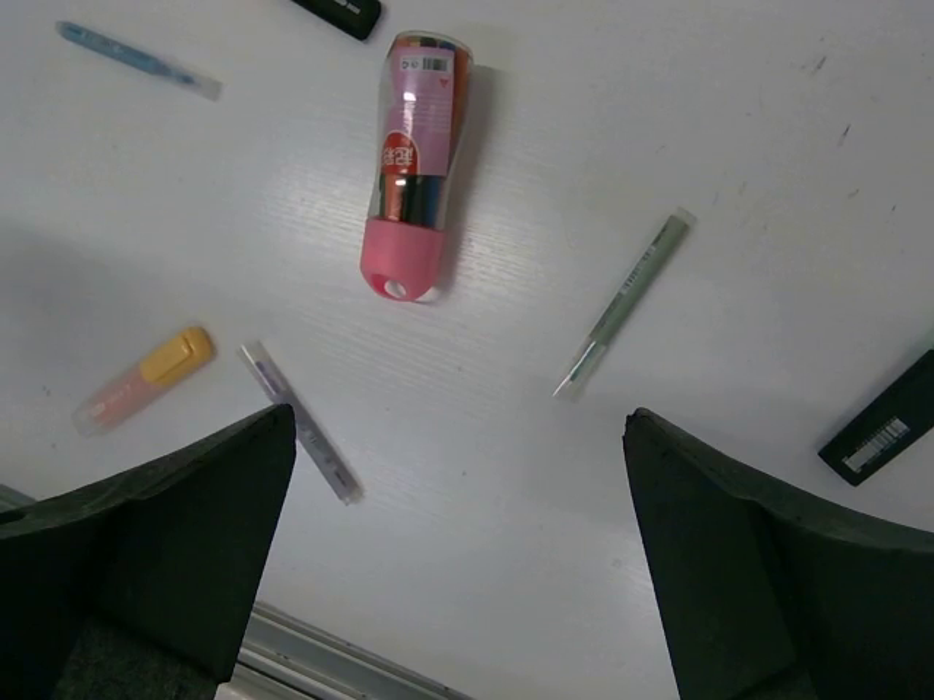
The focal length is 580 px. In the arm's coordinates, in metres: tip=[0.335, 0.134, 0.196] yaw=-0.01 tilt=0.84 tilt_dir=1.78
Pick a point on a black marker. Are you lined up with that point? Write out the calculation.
Black marker: pixel (883, 423)
Spot straight below the gripper: (547, 362)
Offset right in the image ≈ 0.167 m
Offset up in the image ≈ -0.026 m
Image right, in the arm's axes = (cos(yaw), sin(yaw)) = (cos(-0.01), sin(-0.01)) = (1.000, -0.010)
Image up, in the arm's axes = (-sin(yaw), cos(yaw)) = (0.010, 1.000)
Move = offset right × image right + offset up × image up = 0.167 × (1.000, -0.010) + (-0.026) × (0.010, 1.000) = (0.167, -0.028) m
Goal = tip + move = (0.335, 0.134) + (0.167, -0.028) = (0.502, 0.106) m
Distance to move = √(0.167² + (-0.028)²) = 0.169 m
Lined up (within 0.02 m)? 0.169 ≥ 0.02, so no
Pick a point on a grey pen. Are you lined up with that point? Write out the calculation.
Grey pen: pixel (623, 301)
Spot straight below the gripper: (547, 362)
Offset right in the image ≈ 0.042 m
Offset up in the image ≈ 0.033 m
Image right, in the arm's axes = (cos(yaw), sin(yaw)) = (cos(-0.01), sin(-0.01)) = (1.000, -0.010)
Image up, in the arm's axes = (-sin(yaw), cos(yaw)) = (0.010, 1.000)
Move = offset right × image right + offset up × image up = 0.042 × (1.000, -0.010) + 0.033 × (0.010, 1.000) = (0.042, 0.033) m
Goal = tip + move = (0.335, 0.134) + (0.042, 0.033) = (0.377, 0.167) m
Distance to move = √(0.042² + 0.033²) = 0.053 m
Lined up (within 0.02 m)? 0.053 ≥ 0.02, so no
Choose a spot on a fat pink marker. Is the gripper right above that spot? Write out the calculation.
Fat pink marker: pixel (412, 161)
Spot straight below the gripper: (547, 362)
Offset right in the image ≈ -0.063 m
Offset up in the image ≈ 0.103 m
Image right, in the arm's axes = (cos(yaw), sin(yaw)) = (cos(-0.01), sin(-0.01)) = (1.000, -0.010)
Image up, in the arm's axes = (-sin(yaw), cos(yaw)) = (0.010, 1.000)
Move = offset right × image right + offset up × image up = -0.063 × (1.000, -0.010) + 0.103 × (0.010, 1.000) = (-0.062, 0.104) m
Goal = tip + move = (0.335, 0.134) + (-0.062, 0.104) = (0.273, 0.238) m
Distance to move = √((-0.062)² + 0.104²) = 0.121 m
Lined up (within 0.02 m)? 0.121 ≥ 0.02, so no
